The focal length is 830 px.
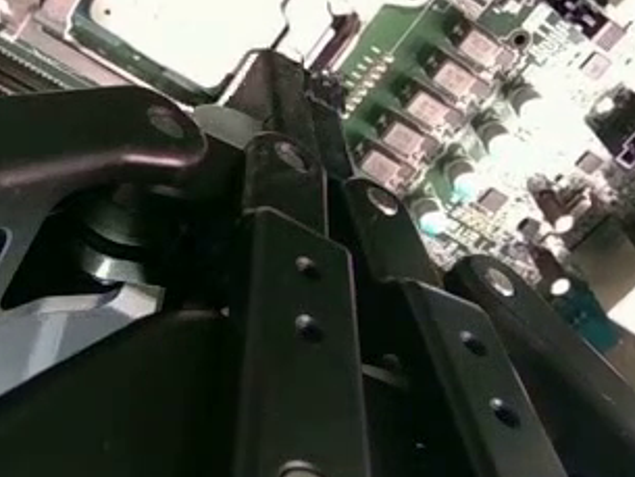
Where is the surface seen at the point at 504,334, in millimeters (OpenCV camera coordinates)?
(24, 12, 114)

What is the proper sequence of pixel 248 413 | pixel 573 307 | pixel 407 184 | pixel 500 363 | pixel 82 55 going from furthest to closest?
pixel 573 307 → pixel 407 184 → pixel 82 55 → pixel 500 363 → pixel 248 413

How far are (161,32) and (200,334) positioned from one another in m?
0.128

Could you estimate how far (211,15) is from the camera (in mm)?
195

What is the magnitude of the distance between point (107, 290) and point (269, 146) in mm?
32

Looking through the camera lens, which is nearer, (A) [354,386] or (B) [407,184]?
(A) [354,386]

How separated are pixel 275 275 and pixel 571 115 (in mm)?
161

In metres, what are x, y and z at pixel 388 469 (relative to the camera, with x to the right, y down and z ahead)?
(0.007, 0.022, 0.083)

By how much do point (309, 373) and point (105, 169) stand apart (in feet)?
0.123

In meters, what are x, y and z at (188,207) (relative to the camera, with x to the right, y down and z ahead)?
(-0.018, -0.004, 0.111)

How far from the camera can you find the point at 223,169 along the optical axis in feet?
0.380

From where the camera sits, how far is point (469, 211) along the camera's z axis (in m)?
0.244

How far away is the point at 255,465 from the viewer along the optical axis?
6.6cm

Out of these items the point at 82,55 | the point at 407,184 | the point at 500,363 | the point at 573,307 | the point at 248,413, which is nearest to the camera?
the point at 248,413

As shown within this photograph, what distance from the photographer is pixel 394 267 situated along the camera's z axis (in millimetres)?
112

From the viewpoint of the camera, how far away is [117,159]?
3.89 inches

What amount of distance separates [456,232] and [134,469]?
0.616 ft

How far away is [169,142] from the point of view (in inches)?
4.20

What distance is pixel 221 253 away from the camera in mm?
102

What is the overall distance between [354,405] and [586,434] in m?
0.039

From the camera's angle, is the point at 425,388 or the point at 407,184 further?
the point at 407,184

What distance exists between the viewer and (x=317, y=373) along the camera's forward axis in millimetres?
80
